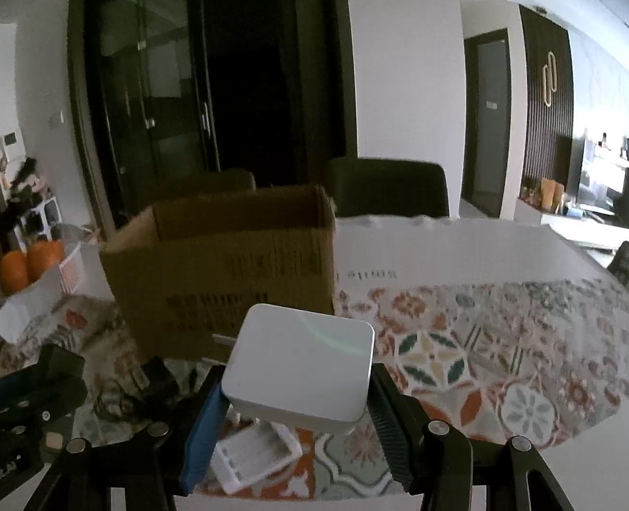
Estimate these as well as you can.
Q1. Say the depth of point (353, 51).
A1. roughly 116.7 cm

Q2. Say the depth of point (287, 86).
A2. roughly 142.5 cm

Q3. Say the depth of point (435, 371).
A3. roughly 28.5 cm

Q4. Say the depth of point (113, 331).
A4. roughly 35.6 cm

